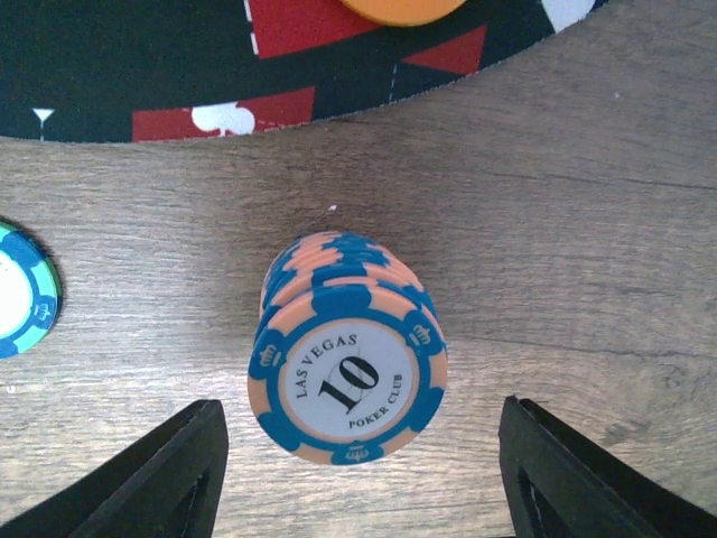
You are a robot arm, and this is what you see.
Input: Which lies at a shorter distance from the camera: the point at column 327, row 237 or the point at column 382, row 305?
Output: the point at column 382, row 305
Input: Depth estimate for the point at column 522, row 36, please.
Output: 11.6 cm
Input: How far is the point at column 559, row 148 from where the picture was taken?
Output: 12.9 cm
Input: What depth would a depth sensor at the camera report for the point at column 399, row 75?
Output: 11.5 cm
